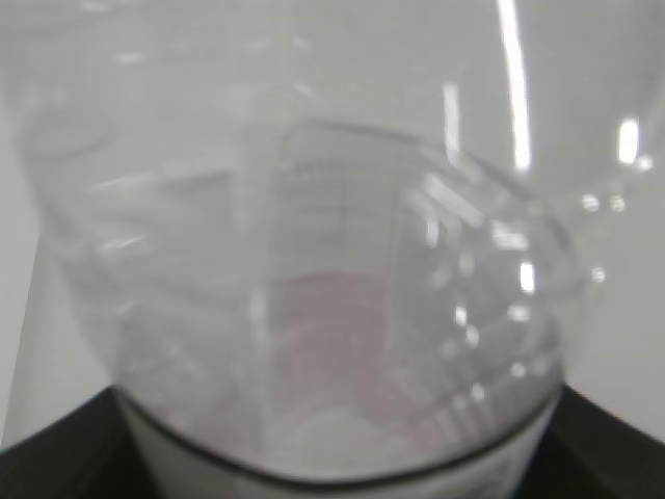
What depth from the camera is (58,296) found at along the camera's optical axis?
24.1 centimetres

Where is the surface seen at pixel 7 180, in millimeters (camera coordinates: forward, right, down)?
(215, -137, -21)

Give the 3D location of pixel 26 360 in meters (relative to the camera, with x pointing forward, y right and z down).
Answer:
(0.226, -0.136, 0.057)

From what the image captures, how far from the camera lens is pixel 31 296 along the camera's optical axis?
22.8 centimetres

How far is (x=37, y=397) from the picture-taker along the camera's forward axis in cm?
23.3

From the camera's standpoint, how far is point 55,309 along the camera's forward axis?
0.240 metres

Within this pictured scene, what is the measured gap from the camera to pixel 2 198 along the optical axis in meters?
0.211

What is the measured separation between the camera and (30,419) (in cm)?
22.9

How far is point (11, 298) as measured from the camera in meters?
0.218

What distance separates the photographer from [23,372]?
0.740 ft

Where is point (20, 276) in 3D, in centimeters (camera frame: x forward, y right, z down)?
(22.1, -13.5, 1.9)

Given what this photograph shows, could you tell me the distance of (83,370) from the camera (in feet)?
0.830
